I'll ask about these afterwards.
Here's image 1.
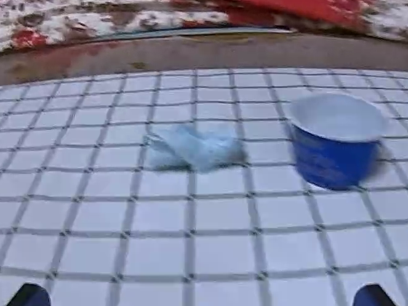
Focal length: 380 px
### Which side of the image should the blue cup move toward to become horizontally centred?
left

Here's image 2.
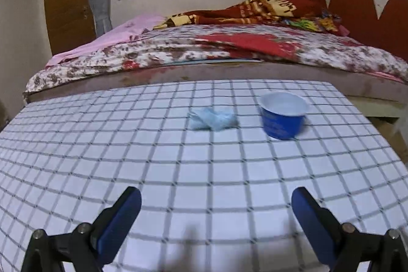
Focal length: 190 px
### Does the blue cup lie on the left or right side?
right

